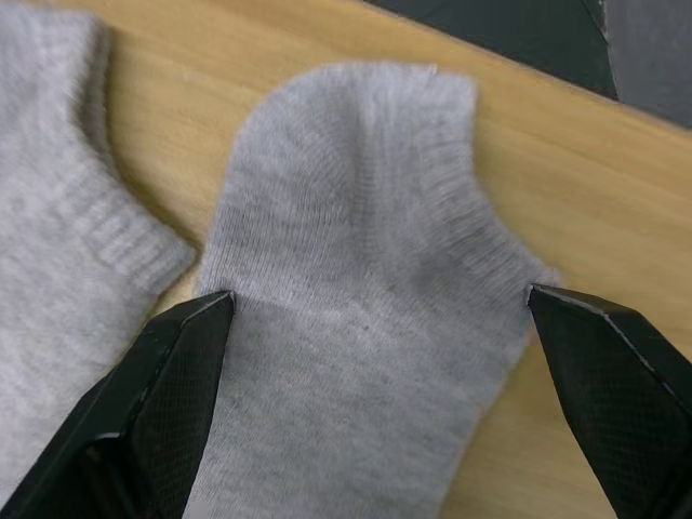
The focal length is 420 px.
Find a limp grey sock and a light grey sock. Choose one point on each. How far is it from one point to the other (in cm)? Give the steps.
Limp grey sock: at (361, 245), depth: about 10.0 cm
Light grey sock: at (88, 260), depth: about 9.5 cm
Gap in the image plane: about 6.2 cm
Depth gap = 10.0 - 9.5 = 0.5 cm
Straight-line distance = sqrt(gap in the image plane^2 + depth gap^2) = sqrt(6.2^2 + 0.5^2) = 6.2 cm
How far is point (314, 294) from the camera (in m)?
0.100
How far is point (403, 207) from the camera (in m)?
0.098
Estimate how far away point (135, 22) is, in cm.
10.2
